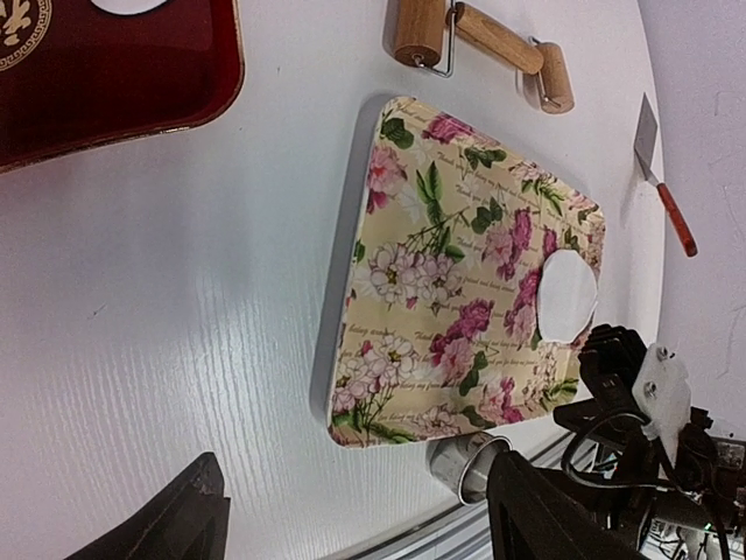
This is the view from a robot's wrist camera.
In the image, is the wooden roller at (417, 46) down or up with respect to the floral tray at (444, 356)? Up
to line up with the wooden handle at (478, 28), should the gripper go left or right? Right
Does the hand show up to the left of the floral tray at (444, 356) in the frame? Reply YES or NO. YES
